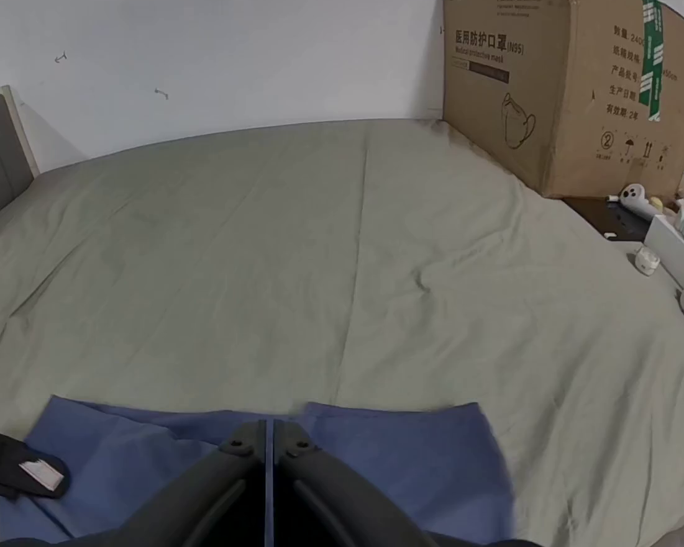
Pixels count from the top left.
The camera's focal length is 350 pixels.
1. Between point (450,149) and point (515,302), which is further from where the shot was taken?
Point (450,149).
2. Nearer to camera: point (284,403), or point (242,8)?
Point (284,403).
3. If I'm looking through this camera, how far away is point (478,325)?
Roughly 38.5 cm.
4. How far does the camera sit from point (461,500)?
Roughly 23.0 cm.
5. Distance of point (238,423) from the lens?
Roughly 27.5 cm.
6. How distant is point (238,423) from point (284,403)?
Roughly 4.6 cm.
7. What's the distance between point (461,500) and point (450,149)?
Roughly 80.2 cm.
8. What is the distance between point (242,8) and point (478,325), measured point to point?
Roughly 104.1 cm.
